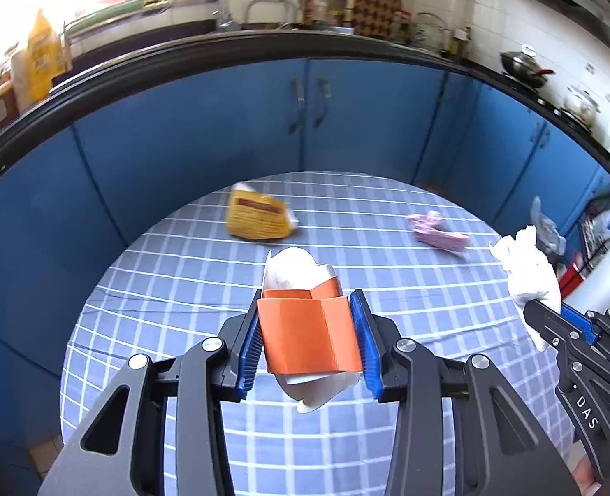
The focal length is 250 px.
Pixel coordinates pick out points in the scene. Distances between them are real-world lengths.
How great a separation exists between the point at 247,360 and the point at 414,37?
1610 millimetres

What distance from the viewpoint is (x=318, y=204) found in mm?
303

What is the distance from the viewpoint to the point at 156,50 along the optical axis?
0.219 metres

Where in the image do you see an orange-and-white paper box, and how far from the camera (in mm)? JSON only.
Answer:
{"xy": [308, 331], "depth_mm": 90}

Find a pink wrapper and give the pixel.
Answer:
[436,231]

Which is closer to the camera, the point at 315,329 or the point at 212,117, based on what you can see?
the point at 315,329

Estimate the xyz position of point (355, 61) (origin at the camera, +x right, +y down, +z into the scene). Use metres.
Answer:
(0.104, -0.386, 0.416)

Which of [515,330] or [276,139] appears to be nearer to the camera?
[515,330]

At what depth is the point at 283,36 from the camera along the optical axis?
0.298 metres

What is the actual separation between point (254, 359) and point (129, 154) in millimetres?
320

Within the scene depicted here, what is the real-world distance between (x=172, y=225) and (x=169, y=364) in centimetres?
23.1

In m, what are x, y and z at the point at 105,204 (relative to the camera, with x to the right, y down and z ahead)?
(-0.280, -0.057, 0.272)

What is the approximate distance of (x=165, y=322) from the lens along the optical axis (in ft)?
0.635

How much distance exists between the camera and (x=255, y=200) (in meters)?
0.243

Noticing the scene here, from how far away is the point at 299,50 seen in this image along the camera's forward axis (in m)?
0.327

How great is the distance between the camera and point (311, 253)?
10.06 inches

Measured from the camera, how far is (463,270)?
252 mm

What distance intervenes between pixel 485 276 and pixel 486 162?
1.195 meters

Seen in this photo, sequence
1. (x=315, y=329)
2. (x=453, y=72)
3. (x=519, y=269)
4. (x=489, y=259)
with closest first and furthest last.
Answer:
(x=315, y=329) < (x=519, y=269) < (x=489, y=259) < (x=453, y=72)

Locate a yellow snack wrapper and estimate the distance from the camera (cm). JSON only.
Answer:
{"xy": [259, 216], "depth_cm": 24.5}

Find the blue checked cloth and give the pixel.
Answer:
[187,344]
